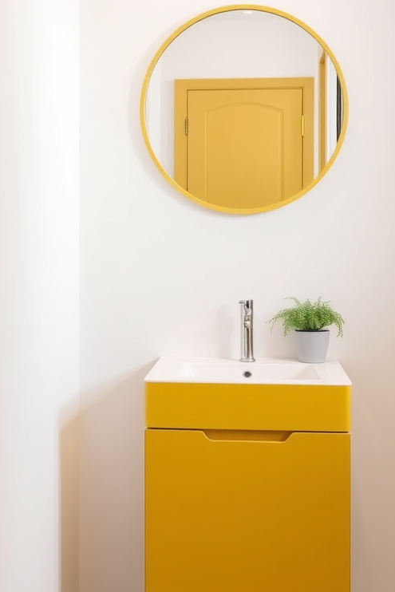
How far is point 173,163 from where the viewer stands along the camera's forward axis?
2.83 meters

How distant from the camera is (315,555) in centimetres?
242

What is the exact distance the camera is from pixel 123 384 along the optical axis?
2875 mm

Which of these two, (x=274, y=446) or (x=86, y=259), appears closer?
(x=274, y=446)

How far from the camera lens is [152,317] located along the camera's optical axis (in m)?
2.86

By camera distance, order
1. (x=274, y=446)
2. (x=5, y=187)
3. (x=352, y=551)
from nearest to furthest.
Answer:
(x=5, y=187), (x=274, y=446), (x=352, y=551)

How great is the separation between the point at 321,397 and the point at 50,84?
44.1 inches

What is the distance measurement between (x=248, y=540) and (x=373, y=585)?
612 mm

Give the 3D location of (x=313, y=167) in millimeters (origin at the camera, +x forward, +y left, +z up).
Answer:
(2792, -356, 398)

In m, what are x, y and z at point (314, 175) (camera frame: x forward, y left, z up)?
(2.79, -0.36, 0.37)

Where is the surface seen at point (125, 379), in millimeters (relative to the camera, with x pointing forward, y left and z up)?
(2875, 229, -264)

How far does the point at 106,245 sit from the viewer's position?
2861mm

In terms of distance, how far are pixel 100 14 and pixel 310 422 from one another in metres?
1.43

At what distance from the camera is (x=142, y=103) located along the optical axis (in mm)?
2816

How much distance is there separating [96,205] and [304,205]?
655mm

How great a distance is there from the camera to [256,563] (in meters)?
2.43

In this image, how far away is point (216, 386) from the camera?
2.43m

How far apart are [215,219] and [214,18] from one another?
0.62m

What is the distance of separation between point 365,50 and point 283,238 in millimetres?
629

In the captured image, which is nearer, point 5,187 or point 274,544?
point 5,187

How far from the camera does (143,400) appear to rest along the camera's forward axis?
9.40ft

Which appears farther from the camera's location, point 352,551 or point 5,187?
point 352,551

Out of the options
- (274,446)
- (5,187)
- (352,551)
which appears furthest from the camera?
(352,551)
